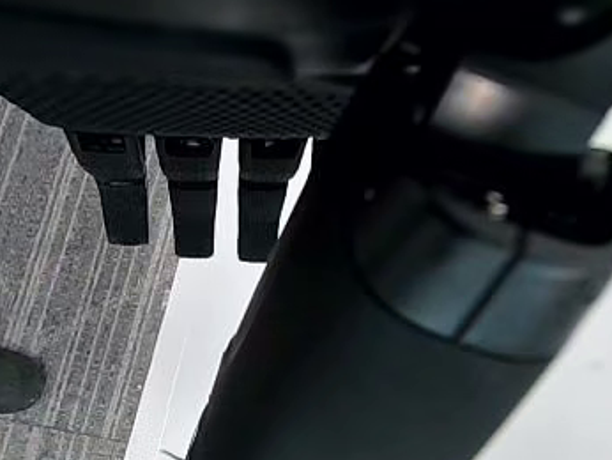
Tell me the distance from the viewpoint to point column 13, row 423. 512 millimeters
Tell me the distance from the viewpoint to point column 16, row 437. 512 millimeters
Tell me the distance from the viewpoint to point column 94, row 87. 74 millimeters
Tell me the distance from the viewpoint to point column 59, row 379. 545 millimeters
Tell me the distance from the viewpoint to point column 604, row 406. 203 millimeters
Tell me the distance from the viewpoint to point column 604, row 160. 53 millimeters
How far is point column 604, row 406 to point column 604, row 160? 185 millimeters
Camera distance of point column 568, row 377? 216 millimeters
